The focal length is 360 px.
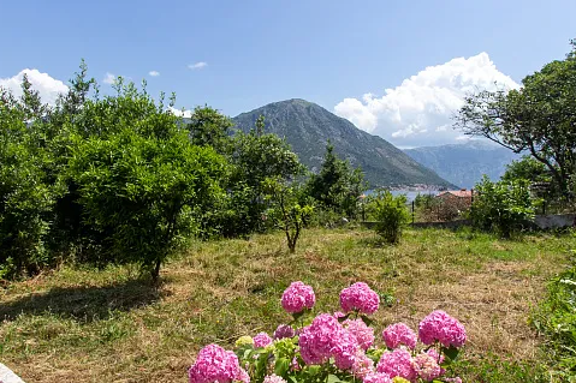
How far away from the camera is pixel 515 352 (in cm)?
285

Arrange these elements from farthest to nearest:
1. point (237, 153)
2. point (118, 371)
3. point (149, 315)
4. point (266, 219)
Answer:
point (237, 153) → point (266, 219) → point (149, 315) → point (118, 371)

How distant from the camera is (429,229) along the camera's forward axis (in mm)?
9903

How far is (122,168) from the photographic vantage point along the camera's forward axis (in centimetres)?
515

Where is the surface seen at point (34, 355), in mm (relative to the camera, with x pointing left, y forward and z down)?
(2445, 3607, 1594)

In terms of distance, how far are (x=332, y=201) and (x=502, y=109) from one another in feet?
22.3

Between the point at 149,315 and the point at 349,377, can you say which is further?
the point at 149,315

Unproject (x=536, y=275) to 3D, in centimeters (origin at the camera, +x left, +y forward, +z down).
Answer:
(-367, 517, 124)

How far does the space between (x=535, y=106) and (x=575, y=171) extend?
2346mm

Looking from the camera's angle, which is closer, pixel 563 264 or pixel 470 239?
pixel 563 264

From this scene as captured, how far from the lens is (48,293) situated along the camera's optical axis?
5588 mm

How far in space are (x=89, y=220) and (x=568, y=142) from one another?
1408cm

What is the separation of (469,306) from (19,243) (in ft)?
23.3

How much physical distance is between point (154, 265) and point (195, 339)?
2.57m

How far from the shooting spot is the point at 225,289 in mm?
5287

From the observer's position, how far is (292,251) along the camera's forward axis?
7477 millimetres

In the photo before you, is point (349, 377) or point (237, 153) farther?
point (237, 153)

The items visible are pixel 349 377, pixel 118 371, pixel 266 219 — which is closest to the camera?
pixel 349 377

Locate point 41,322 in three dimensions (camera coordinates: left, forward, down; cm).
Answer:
(289, 438, 154)

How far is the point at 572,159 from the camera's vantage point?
1180 cm

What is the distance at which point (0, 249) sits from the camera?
644 centimetres

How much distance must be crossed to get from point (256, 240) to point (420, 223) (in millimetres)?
5173

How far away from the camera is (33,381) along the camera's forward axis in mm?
3131
